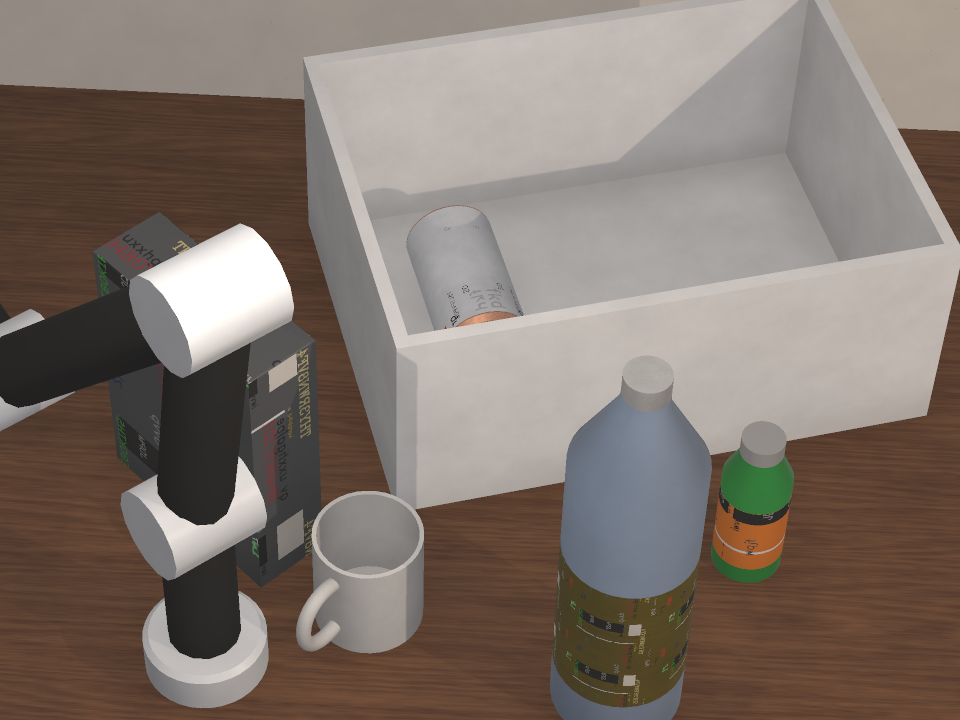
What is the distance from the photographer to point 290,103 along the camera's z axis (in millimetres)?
2136

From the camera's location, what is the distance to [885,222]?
6.256 ft

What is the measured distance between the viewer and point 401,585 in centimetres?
172.1

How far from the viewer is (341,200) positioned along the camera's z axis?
6.069 ft

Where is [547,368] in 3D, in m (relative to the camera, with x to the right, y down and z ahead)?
(0.046, 0.006, 1.774)

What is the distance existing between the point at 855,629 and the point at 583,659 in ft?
0.74

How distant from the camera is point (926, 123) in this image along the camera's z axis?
2.30 metres

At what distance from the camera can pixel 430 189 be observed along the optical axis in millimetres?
2034

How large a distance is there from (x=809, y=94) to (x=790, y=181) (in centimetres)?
8.7

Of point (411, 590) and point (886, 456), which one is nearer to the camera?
point (411, 590)

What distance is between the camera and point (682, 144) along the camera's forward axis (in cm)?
206.9

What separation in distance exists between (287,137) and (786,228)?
16.04 inches

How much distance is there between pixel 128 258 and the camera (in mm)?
1716

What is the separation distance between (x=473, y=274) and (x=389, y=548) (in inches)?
9.22

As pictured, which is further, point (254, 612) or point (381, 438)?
point (381, 438)

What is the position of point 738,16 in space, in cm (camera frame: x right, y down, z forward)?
(19.6, -26.1, 198.4)

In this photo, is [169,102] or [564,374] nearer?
[564,374]
